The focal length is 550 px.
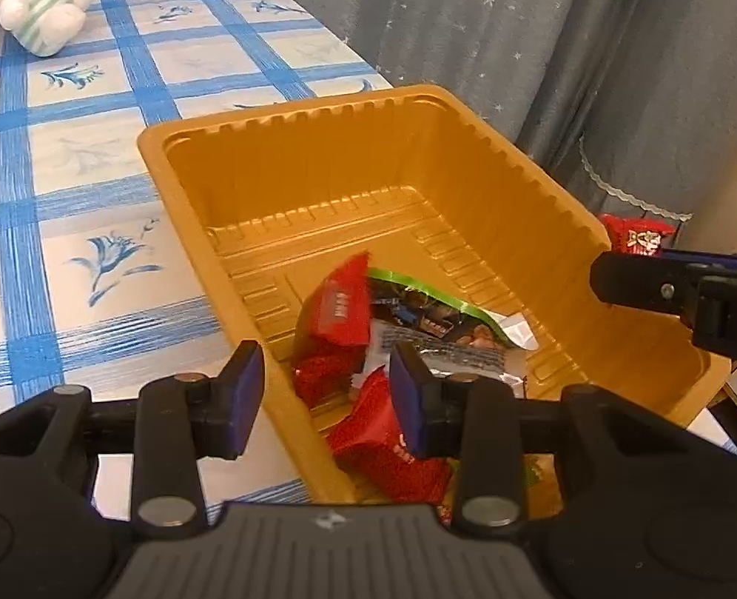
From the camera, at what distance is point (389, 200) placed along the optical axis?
14.31 inches

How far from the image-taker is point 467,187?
1.126 feet

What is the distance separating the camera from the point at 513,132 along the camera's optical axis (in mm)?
1155

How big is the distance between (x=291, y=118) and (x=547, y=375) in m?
0.204

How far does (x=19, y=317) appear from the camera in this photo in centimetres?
24.2

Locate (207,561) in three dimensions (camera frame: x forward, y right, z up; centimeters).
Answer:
(5.5, -1.7, -3.0)

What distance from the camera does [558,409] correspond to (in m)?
0.097

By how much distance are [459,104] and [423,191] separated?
0.064 metres

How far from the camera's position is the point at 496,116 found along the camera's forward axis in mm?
1126

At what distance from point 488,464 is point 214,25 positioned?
53.3 cm

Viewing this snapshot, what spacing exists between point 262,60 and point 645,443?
0.459m

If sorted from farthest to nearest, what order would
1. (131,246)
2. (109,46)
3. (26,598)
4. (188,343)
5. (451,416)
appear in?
1. (109,46)
2. (131,246)
3. (188,343)
4. (451,416)
5. (26,598)

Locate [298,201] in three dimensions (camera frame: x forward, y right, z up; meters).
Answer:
(0.333, -0.043, 0.060)

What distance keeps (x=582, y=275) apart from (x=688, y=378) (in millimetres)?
84

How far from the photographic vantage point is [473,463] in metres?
0.077

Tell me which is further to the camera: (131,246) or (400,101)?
(400,101)

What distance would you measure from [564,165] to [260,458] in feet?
4.291

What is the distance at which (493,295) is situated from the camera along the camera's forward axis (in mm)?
326

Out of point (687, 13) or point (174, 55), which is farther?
point (687, 13)

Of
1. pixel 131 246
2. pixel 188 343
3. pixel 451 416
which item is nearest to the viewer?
pixel 451 416

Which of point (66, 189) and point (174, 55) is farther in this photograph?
point (174, 55)

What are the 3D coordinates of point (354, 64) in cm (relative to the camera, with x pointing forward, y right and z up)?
(47.7, -1.1, 21.5)

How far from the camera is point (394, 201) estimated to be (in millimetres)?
363
